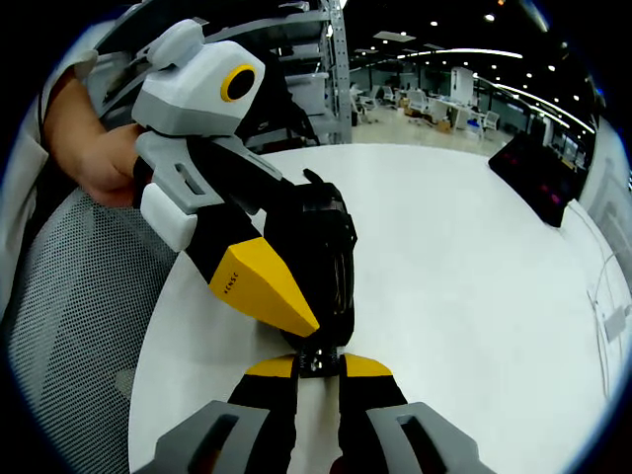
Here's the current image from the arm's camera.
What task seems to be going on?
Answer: Handling a black object with two grippers
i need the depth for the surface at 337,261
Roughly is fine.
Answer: The surface at 337,261 sits about 0.10 m away.
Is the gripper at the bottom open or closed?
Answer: It is mostly closed, with its tips around a small dark item.
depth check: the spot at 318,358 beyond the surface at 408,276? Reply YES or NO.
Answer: NO
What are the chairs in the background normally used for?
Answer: Sitting on
